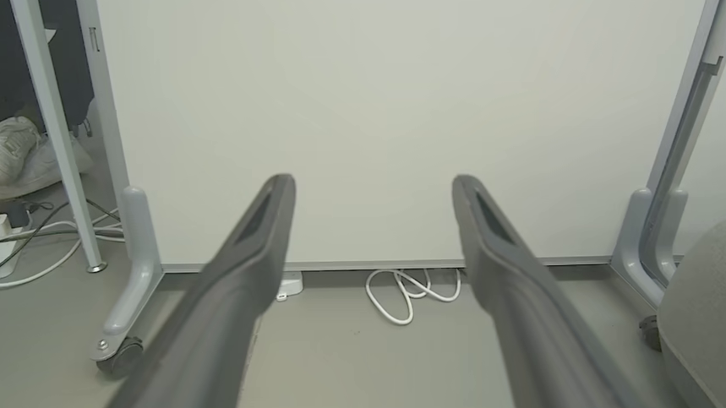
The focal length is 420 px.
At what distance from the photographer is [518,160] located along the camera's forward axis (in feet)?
2.435

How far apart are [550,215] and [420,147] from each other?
310 mm

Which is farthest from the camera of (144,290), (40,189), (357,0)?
(40,189)

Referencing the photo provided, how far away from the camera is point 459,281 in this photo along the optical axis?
2.953 feet

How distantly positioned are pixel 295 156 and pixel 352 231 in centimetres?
18.8

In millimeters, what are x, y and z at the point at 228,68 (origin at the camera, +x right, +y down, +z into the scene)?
(-212, -214, 645)

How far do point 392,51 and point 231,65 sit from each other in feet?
0.837

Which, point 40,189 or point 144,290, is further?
point 40,189

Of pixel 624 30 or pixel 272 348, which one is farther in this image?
pixel 272 348

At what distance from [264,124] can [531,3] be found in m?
0.475

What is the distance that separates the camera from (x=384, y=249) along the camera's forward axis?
2.728ft

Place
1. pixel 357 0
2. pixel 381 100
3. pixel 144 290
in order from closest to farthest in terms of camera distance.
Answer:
pixel 357 0, pixel 381 100, pixel 144 290

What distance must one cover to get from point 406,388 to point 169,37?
2.178 feet

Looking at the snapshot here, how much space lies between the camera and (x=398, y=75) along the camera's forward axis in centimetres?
65.7

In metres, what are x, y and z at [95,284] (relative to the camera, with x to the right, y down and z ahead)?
(-0.552, 0.165, 0.897)

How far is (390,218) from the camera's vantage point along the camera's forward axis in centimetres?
79.5

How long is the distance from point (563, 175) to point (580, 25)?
0.900ft

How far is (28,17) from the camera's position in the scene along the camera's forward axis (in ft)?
2.309

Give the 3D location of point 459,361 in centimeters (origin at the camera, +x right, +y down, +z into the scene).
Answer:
(16.8, 27.1, 73.4)

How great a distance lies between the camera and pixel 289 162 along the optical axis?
72.7 cm

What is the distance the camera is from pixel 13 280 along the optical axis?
90.2 centimetres

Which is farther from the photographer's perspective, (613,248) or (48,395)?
(613,248)

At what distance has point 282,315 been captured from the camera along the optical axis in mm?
825
